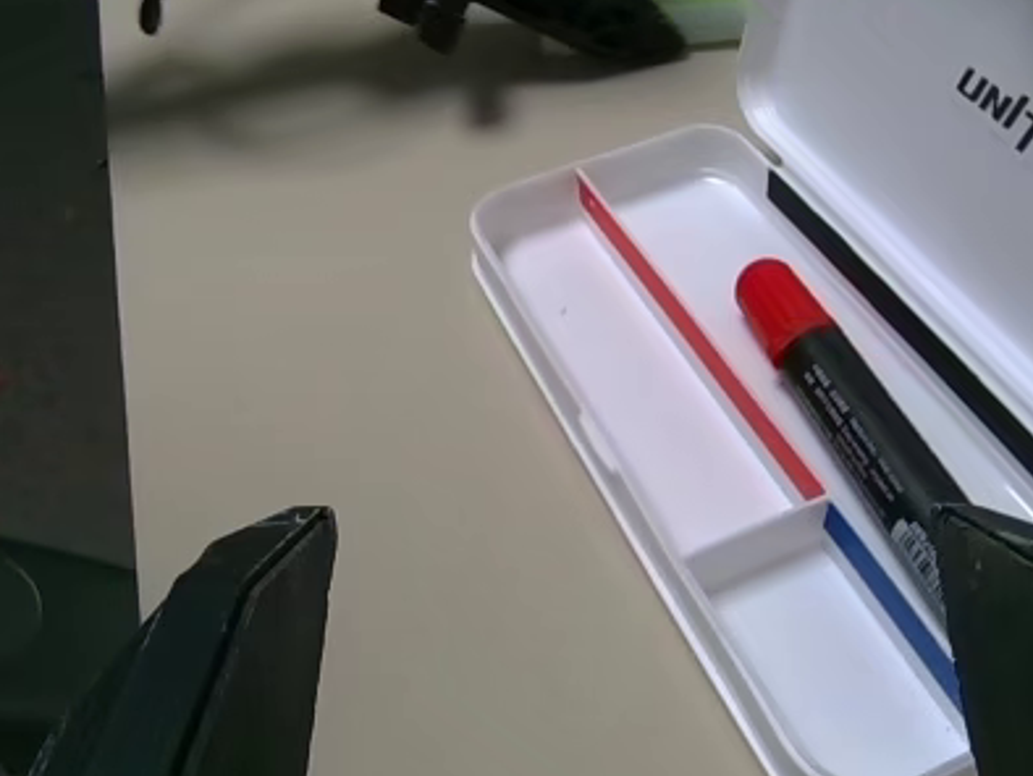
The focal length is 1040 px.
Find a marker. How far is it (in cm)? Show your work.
Pixel: (903, 483)
Edges: (833, 451), (899, 409)
Size in pixels = sqrt((899 - 833)**2 + (451 - 409)**2) = 78 px
True size ~ 1.7 cm
Depth = focal length * true size / size in pixels = 1040 * 1.7 / 78 = 22.7 cm
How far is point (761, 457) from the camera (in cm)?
23.8
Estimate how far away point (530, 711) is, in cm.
20.8
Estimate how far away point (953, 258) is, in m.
0.241
